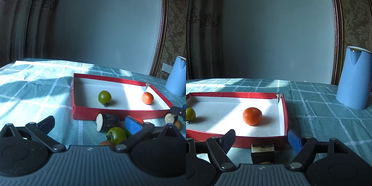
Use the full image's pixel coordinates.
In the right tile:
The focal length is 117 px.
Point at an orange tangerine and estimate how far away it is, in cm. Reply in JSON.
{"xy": [252, 116], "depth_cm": 24.7}
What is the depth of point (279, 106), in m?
0.330
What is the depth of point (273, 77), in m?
1.148
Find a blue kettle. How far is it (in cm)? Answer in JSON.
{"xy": [355, 77], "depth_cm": 31.3}
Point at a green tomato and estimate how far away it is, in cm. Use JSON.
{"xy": [189, 113], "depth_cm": 25.0}
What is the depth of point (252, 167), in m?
0.056
